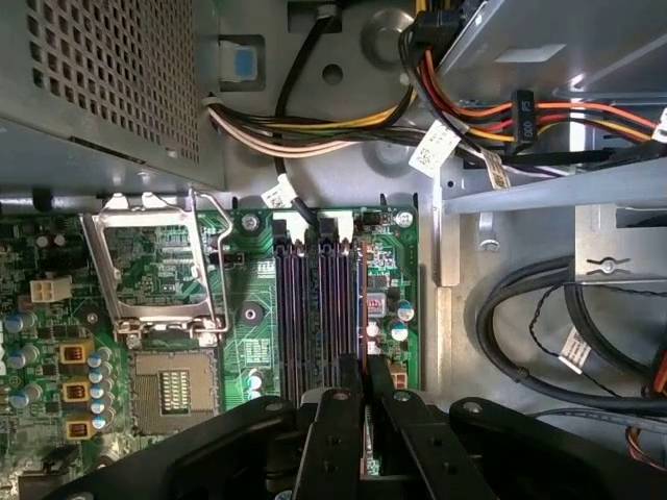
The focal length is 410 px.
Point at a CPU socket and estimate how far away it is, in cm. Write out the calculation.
Location: (171, 385)
Opposite edges: (132, 393), (218, 390)
Size in the image = sqrt((218 - 132)^2 + (393 - 390)^2) = 86 px
Physical size: about 4.1 cm
Depth = focal length * physical size / size in the image = 410 * 4.1 / 86 = 19.5 cm
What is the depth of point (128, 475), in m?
0.079
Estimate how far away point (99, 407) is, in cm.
18.8
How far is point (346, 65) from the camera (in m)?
0.196
